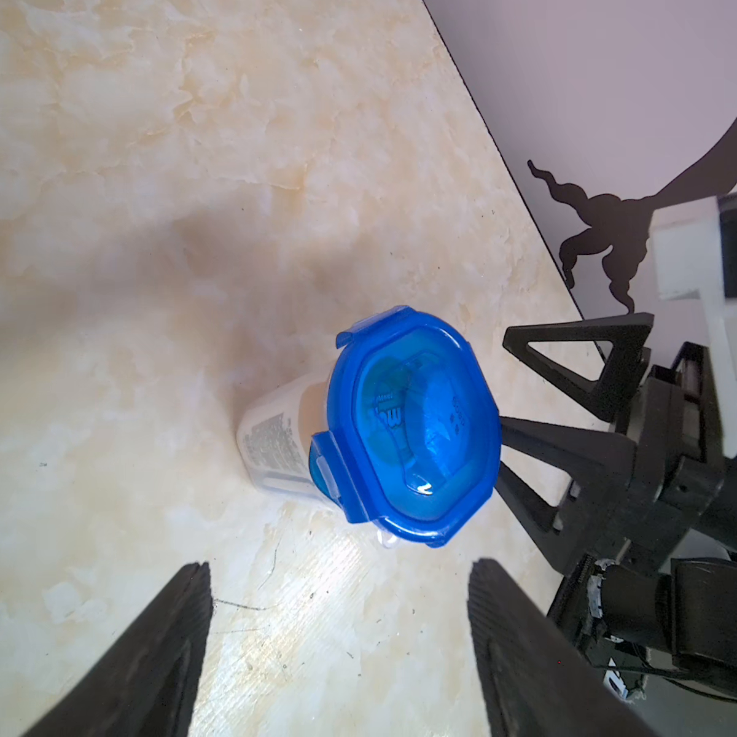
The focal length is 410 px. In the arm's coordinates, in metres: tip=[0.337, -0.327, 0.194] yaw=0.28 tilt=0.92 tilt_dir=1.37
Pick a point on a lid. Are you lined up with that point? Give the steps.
Lid: pixel (411, 424)
Spot straight below the gripper: (175, 534)
Error right in the picture ≈ 0.056 m
Error up in the picture ≈ 0.044 m
Picture right, in the arm's axes = (cos(yaw), sin(yaw)) = (cos(0.28), sin(0.28)) = (0.961, 0.276)
Picture up, in the arm's axes = (-sin(yaw), cos(yaw)) = (-0.276, 0.961)
Move = error right × picture right + error up × picture up = 0.056 × (0.961, 0.276) + 0.044 × (-0.276, 0.961) = (0.042, 0.058) m
Target = tip + move = (0.337, -0.327) + (0.042, 0.058) = (0.379, -0.269) m
Length of the move = √(0.042² + 0.058²) = 0.072 m
Lined up (within 0.02 m)? 0.072 ≥ 0.02, so no
